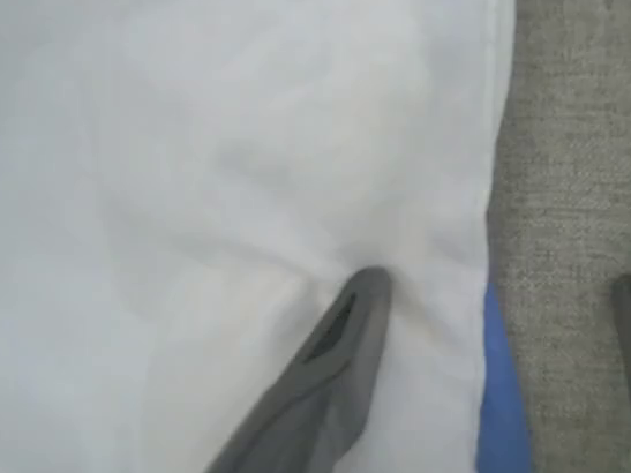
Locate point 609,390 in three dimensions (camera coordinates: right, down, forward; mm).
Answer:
(46, 25, 83)

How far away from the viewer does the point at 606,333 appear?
8.3 centimetres

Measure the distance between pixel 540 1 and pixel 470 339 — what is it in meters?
0.06

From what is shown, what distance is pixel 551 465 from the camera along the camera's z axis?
8.9 centimetres

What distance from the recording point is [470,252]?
0.10m

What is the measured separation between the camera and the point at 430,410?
0.10m

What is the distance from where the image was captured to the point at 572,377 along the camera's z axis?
0.09 meters

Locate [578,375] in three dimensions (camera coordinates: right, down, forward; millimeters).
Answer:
(42, 23, 86)

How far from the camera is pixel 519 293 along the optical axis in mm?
93

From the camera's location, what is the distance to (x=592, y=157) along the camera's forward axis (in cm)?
8.5

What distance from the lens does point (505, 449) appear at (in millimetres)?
93

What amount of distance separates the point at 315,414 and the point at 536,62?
6.6cm

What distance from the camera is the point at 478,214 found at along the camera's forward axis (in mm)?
98

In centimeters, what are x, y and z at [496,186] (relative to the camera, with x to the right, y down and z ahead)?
(3.1, -0.9, 9.6)
